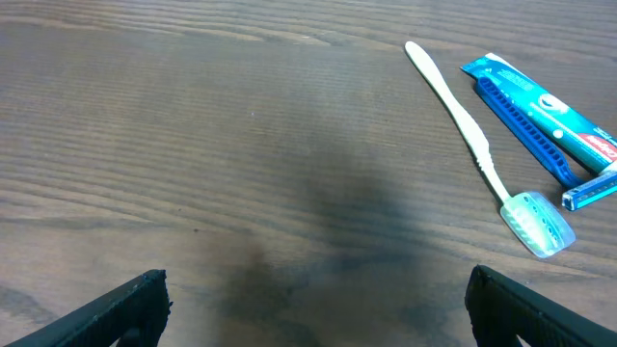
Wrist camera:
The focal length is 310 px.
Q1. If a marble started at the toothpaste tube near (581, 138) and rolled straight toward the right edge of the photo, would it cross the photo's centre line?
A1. no

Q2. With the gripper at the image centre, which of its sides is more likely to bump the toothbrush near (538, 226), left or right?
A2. right

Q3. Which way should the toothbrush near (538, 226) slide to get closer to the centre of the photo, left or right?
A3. left

